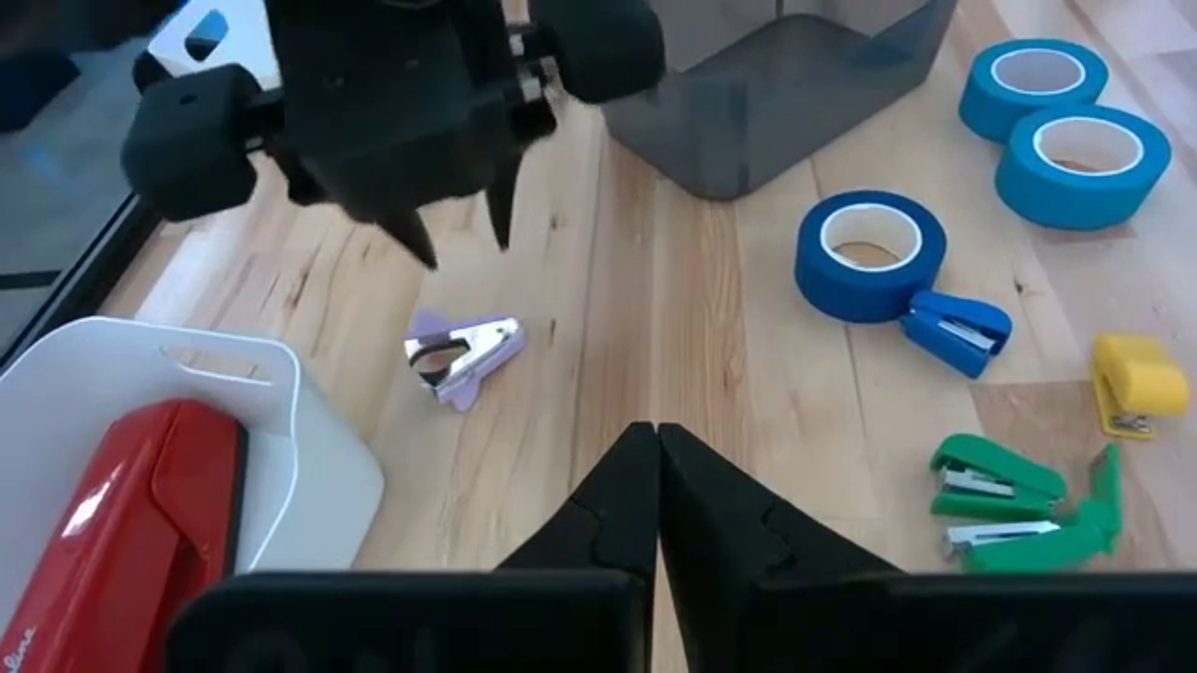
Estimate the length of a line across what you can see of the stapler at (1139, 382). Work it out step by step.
Real size ≈ 3.8 cm
Opposite edges: (1139, 335), (1139, 438)
Size in the image = 438 - 335 = 103 px
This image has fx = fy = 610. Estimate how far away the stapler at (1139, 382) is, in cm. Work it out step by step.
Distance = focal length × real size / size in the image = 610 × 3.8 / 103 = 22.5 cm
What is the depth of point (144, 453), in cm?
24.1
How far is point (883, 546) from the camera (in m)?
0.216
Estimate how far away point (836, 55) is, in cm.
29.6
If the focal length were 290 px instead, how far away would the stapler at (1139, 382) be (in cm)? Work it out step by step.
Distance = focal length × real size / size in the image = 290 × 3.8 / 103 = 10.7 cm
